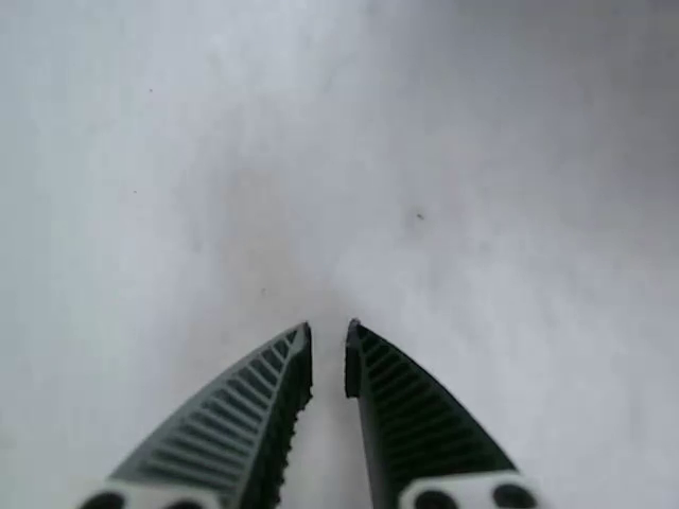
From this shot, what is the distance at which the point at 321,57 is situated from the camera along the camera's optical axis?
0.499ft

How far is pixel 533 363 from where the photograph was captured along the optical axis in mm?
119

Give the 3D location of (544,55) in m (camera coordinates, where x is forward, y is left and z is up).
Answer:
(0.123, -0.052, 0.051)

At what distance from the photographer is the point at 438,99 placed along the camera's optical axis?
134 millimetres

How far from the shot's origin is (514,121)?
0.125 meters

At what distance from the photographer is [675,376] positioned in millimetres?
106

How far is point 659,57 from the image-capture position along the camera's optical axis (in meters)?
0.111

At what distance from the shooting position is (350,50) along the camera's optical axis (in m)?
0.148

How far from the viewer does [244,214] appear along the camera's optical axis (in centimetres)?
16.2

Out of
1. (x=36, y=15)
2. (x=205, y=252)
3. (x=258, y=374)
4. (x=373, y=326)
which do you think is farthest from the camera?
(x=36, y=15)

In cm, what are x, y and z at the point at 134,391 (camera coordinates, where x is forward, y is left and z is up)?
(17.9, 7.6, -5.0)

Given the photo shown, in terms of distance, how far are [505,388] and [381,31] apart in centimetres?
10.7

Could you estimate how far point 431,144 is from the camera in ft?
0.441

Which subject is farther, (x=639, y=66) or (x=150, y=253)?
(x=150, y=253)

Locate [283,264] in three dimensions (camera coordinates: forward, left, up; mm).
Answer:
(153, 18, -2)

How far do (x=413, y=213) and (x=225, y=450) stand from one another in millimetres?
79

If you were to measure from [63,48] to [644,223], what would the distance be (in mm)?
233

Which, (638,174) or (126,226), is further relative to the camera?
(126,226)

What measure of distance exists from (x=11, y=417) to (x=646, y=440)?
240 mm

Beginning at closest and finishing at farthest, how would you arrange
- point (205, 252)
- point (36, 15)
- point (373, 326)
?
point (373, 326), point (205, 252), point (36, 15)

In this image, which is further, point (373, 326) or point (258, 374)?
point (373, 326)

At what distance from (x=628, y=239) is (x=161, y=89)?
164mm

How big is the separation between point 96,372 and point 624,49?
203 mm
